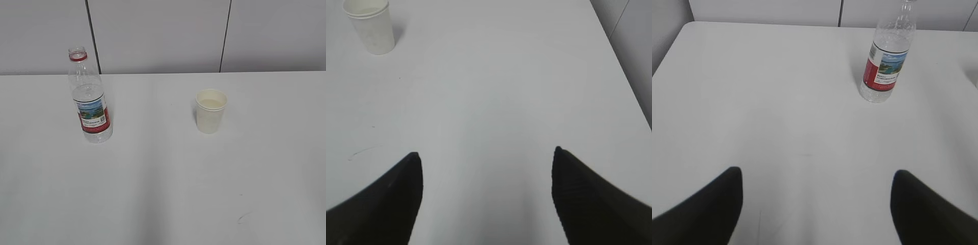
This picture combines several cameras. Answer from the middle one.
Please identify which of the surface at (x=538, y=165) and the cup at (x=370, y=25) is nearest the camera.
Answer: the surface at (x=538, y=165)
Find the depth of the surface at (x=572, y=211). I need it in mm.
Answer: 97 mm
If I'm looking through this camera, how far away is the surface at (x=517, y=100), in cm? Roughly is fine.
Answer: 42 cm
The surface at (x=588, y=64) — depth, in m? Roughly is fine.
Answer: 0.48 m
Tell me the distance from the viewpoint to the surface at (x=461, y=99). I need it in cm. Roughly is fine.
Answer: 42 cm
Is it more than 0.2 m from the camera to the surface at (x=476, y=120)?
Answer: yes
